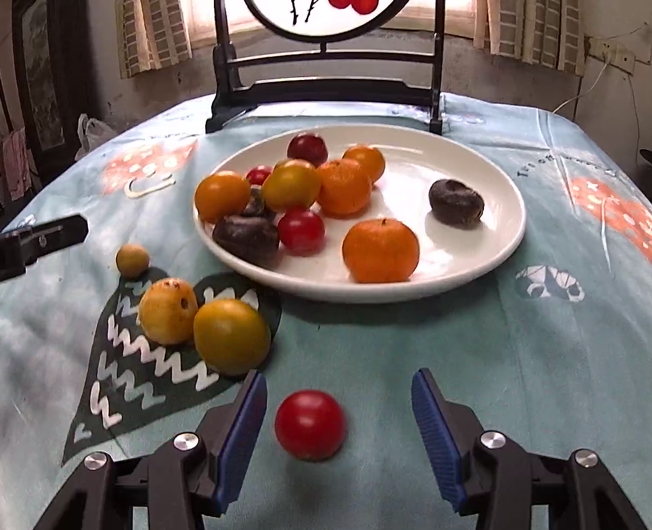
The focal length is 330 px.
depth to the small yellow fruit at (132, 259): 22cm
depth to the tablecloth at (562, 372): 13cm
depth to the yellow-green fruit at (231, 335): 15cm
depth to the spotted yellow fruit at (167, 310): 17cm
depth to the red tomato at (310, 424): 12cm
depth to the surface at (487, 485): 6cm
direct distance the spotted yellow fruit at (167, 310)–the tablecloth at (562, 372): 22cm
